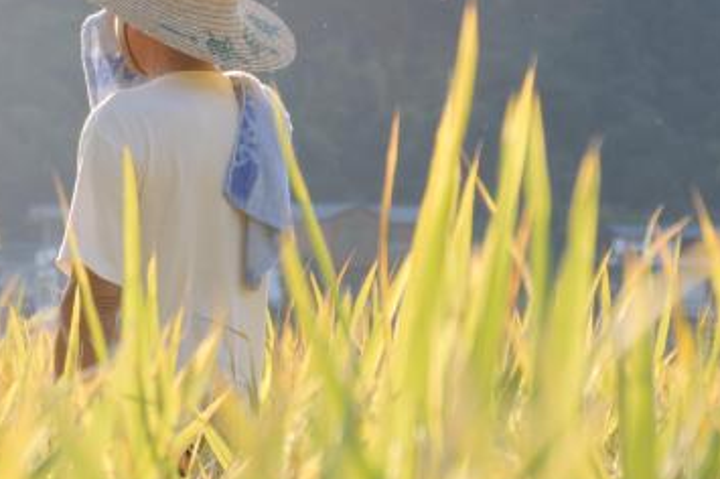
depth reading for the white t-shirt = 4.9 meters
